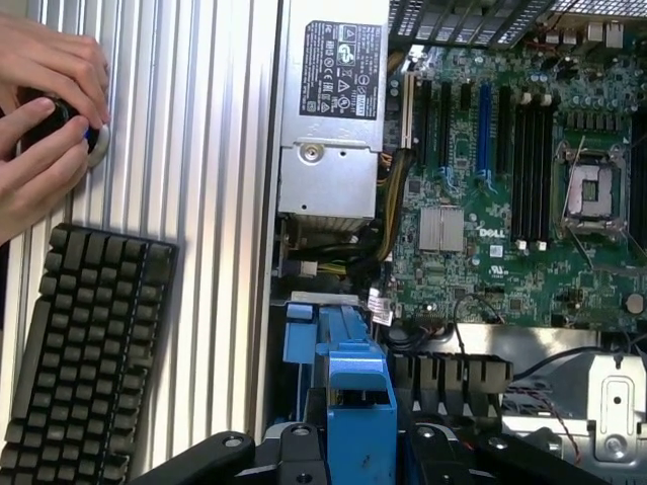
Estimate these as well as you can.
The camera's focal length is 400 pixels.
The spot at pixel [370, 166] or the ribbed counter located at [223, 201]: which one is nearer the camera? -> Pretty sure it's the spot at pixel [370, 166].
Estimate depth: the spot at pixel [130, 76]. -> Roughly 42.2 centimeters.
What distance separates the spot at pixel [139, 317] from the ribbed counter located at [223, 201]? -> 14.0 centimeters or so.
